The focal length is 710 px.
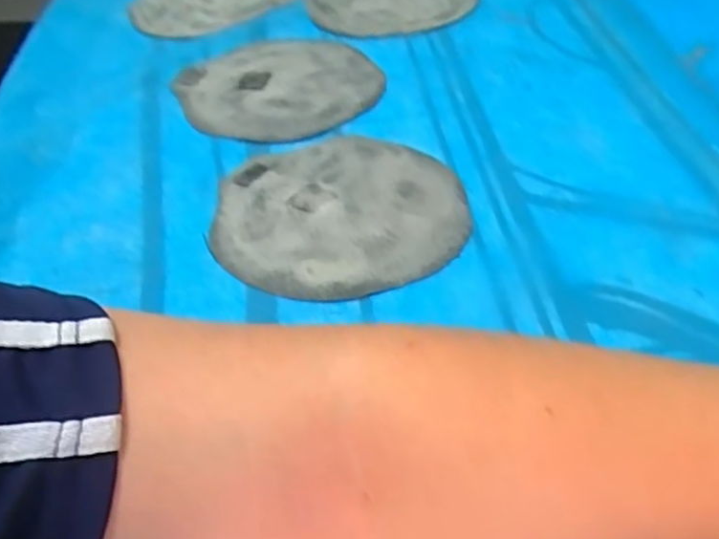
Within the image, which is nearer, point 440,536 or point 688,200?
point 440,536

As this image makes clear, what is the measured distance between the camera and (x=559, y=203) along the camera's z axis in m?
0.423

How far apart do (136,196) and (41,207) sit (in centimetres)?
5.7

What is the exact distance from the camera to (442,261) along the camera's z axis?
1.270ft

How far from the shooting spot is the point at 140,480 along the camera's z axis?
21.4 cm

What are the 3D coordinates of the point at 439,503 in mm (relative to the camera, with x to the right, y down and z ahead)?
(25, 74, 221)

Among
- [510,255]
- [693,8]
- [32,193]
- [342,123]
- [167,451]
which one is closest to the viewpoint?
[167,451]

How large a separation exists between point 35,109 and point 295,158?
193 millimetres

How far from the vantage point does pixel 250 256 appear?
40.2 centimetres

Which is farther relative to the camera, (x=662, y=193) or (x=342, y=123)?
(x=342, y=123)

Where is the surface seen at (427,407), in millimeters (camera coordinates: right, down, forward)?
(22, 44, 225)

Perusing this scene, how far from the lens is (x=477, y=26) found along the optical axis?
618 mm

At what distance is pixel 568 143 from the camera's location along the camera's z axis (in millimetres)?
476

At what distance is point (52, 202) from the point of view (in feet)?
1.465

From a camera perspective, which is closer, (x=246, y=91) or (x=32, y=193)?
(x=32, y=193)

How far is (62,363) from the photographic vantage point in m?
0.224

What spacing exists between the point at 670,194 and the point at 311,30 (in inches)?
13.54

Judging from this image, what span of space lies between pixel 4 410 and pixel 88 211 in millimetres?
252

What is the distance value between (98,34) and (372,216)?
0.351 metres

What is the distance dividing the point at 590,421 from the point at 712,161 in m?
0.289

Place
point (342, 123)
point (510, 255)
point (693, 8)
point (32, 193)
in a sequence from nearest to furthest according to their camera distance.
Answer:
point (510, 255), point (32, 193), point (342, 123), point (693, 8)

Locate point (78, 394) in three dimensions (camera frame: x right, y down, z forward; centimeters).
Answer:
(-8.6, 3.8, 21.8)

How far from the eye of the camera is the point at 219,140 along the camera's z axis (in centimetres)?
49.2
